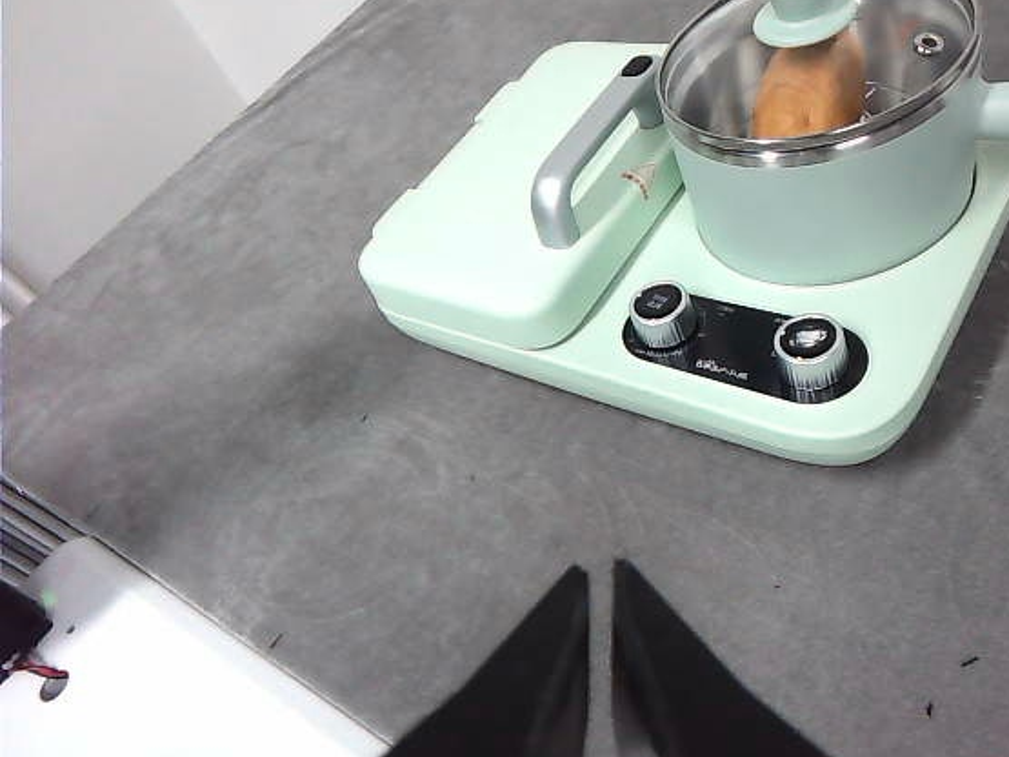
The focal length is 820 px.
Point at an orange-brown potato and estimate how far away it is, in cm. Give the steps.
Location: (813, 84)
Edges: (759, 94), (863, 77)
Span in the image = √((863 − 759)² + (94 − 77)²) = 105 px
True span ≈ 5.1 cm
Distance from the camera = focal length × true span ÷ span in the image = 820 × 5.1 ÷ 105 = 39.8 cm
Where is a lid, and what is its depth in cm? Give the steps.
Location: (915, 24)
Edges: (662, 63), (977, 63)
Span in the image = 977 − 662 = 315 px
True span ≈ 15.4 cm
Distance from the camera = focal length × true span ÷ span in the image = 820 × 15.4 ÷ 315 = 40.1 cm
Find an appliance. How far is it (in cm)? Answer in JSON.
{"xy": [620, 252], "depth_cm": 48.0}
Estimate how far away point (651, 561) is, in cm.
42.7
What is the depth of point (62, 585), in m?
0.553
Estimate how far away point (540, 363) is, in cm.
47.2
